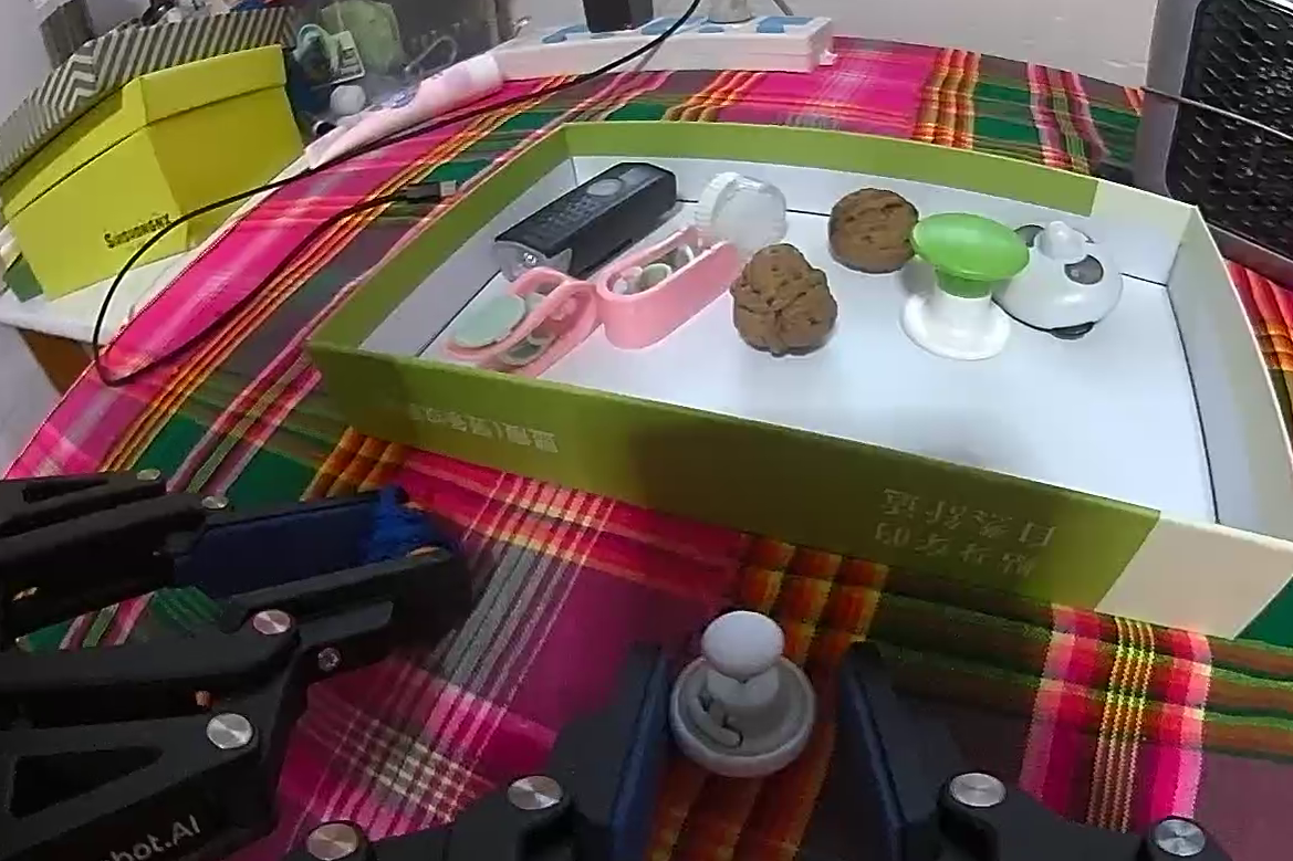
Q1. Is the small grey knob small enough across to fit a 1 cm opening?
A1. nope

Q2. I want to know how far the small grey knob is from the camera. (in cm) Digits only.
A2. 10.6

